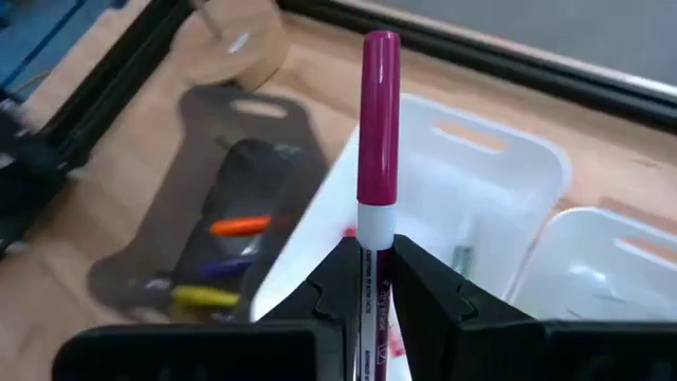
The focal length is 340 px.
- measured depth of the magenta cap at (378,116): 4 in
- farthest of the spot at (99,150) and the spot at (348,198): the spot at (99,150)
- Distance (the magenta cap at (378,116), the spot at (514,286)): 8 in
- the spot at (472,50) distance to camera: 13 in
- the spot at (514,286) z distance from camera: 10 in
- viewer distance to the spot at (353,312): 3 in
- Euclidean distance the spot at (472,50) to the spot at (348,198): 7 in
